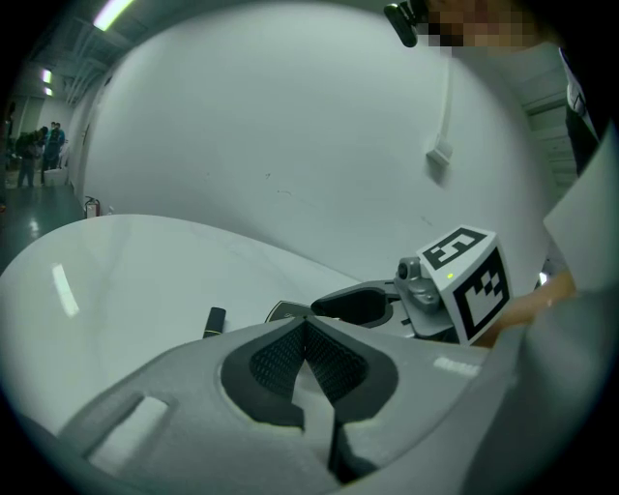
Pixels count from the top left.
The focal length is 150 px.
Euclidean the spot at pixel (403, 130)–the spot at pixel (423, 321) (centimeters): 61.0
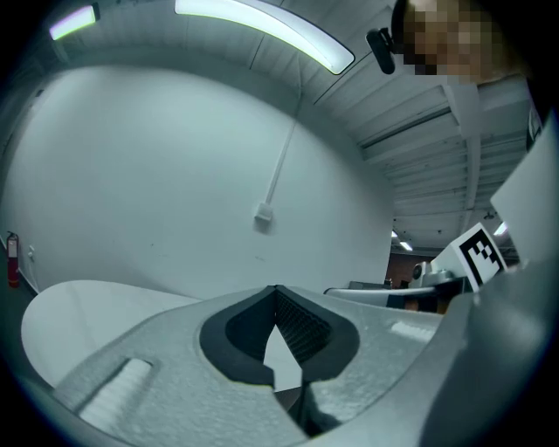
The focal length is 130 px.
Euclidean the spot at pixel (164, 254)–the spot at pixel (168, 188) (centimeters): 34.5
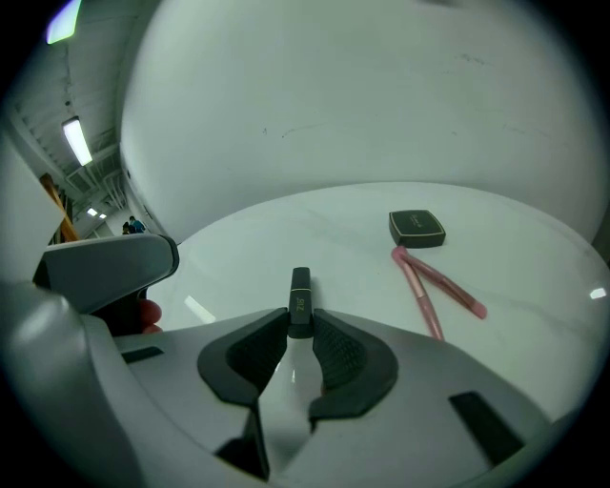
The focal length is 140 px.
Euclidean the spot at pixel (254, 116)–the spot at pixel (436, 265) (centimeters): 56.8
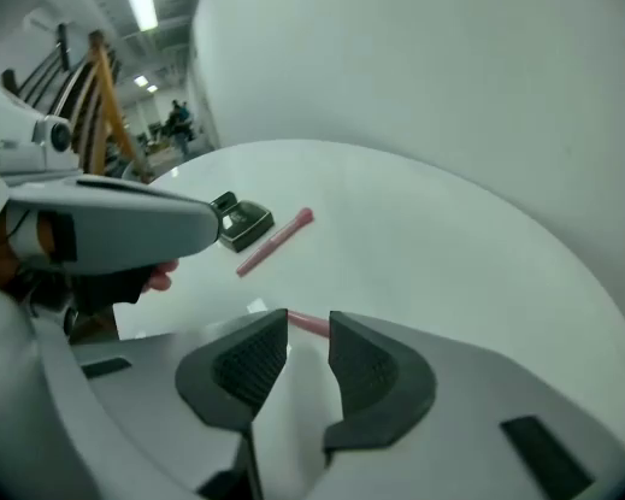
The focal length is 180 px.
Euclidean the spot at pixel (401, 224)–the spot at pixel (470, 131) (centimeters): 23.7
